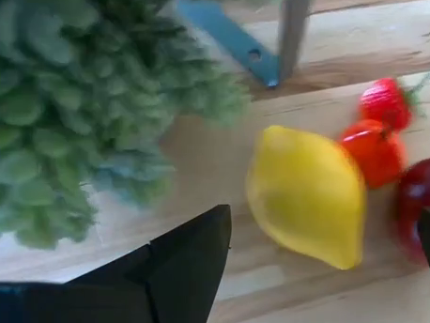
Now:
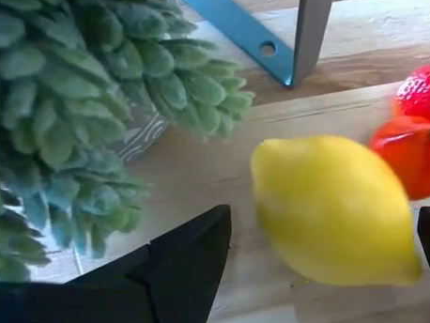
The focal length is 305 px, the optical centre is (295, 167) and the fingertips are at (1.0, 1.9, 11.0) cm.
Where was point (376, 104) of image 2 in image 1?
[345, 101]
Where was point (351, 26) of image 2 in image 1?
[324, 36]
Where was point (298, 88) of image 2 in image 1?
[280, 88]
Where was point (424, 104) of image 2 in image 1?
[379, 110]
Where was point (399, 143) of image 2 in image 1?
[361, 139]
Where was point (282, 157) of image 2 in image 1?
[272, 150]
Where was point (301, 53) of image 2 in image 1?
[283, 61]
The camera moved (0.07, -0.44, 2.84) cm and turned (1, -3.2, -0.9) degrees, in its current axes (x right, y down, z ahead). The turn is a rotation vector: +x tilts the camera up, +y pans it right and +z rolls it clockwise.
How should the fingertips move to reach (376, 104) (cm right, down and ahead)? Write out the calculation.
Same point in image 1: (345, 101)
Lens distortion: small
With the camera's turn undone = (345, 101) rotated by (-1, 3.2, 0.9) degrees = (363, 107)
Disparity in x = 363 − 376 = -13 px
Pixels from centre = 363 − 295 = 68 px
Depth = (focal length × move right − pixels from centre × move ahead) / disparity = (305 × 0.07 − 68 × 2.84) / (-13) = (21.35 − 193.12) / (-13) = -171.77 / (-13) = 13.2 cm
Right of the camera = (x − centre x) × depth / focal length = (376 − 295) × 13.2 / 305 = 3.5 cm
Down from the camera = (y − centre y) × depth / focal length = (104 − 167) × 13.2 / 305 = -2.7 cm
From the fingertips = (right, down, depth) − fingertips = (3.5, -2.7, 13.2) − (1.0, 1.9, 11.0) = (2.5, -4.6, 2.2) cm
Is that point where the fingertips would close? no
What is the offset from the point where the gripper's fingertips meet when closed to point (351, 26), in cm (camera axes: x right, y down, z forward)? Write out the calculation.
Same point in image 1: (324, 36)
Lens distortion: small
With the camera's turn undone = (324, 36) rotated by (-1, 3.2, 0.9) degrees = (343, 42)
Disparity in y = 42 − 26 = 16 px
Pixels from centre = 42 − 167 = -125 px
Depth = (focal length × move down − pixels from centre × move ahead) / disparity = (305 × (-0.44) − (-125) × 2.84) / 16 = (-134.2 − (-355)) / 16 = 220.8 / 16 = 13.8 cm
Right of the camera = (x − centre x) × depth / focal length = (351 − 295) × 13.8 / 305 = 2.5 cm
Down from the camera = (y − centre y) × depth / focal length = (26 − 167) × 13.8 / 305 = -6.4 cm
From the fingertips = (right, down, depth) − fingertips = (2.5, -6.4, 13.8) − (1.0, 1.9, 11.0) = (1.5, -8.3, 2.8) cm
Is that point where the fingertips would close? no
